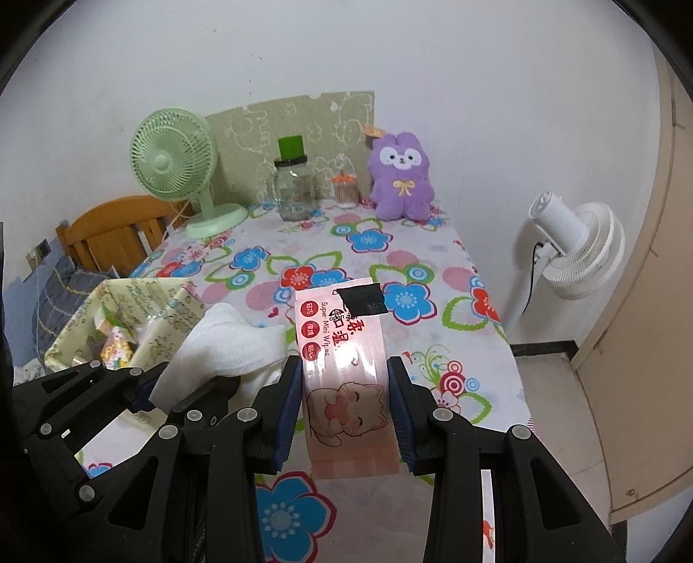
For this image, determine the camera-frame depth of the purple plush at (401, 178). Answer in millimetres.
500 mm
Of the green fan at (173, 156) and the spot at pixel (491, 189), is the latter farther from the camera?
yes
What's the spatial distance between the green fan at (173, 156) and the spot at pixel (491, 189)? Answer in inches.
29.7 in
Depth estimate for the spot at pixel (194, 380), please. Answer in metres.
0.111 m
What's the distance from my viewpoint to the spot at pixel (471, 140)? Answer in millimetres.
523 mm
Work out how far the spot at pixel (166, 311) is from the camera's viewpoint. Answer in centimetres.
20.9 cm
